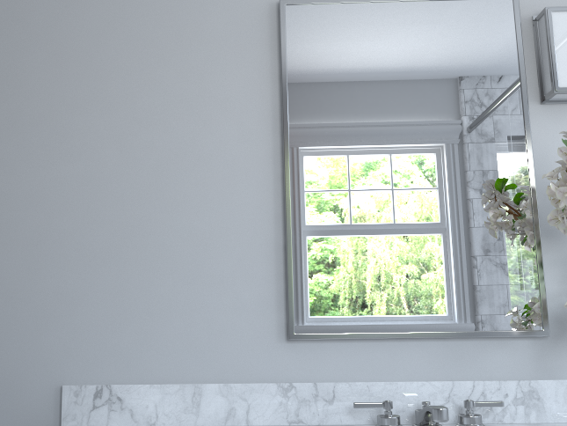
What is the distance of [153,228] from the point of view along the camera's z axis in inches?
86.3

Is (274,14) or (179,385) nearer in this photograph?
(179,385)

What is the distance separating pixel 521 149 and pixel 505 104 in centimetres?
14

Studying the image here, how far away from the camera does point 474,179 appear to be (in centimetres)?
221

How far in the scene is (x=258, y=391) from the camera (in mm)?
2118

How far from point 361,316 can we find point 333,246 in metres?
0.20

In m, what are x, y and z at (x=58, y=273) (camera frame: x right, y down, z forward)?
(-0.63, 0.17, 2.17)

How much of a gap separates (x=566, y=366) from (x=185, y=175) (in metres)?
1.16

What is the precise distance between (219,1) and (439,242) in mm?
949

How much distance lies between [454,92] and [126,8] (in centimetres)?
100

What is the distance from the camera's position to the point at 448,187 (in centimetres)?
220

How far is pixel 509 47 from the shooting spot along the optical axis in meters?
2.26

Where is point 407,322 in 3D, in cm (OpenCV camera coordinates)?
(33, 29, 215)

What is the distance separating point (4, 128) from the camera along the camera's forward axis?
87.5 inches

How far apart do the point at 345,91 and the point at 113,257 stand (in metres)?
0.81

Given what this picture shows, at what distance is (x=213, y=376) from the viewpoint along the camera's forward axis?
7.02 feet

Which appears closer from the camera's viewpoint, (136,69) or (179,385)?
(179,385)

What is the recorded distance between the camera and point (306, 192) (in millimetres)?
2189

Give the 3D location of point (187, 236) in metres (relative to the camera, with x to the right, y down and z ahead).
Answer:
(-0.27, 0.07, 2.19)

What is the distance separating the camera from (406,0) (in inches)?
89.5
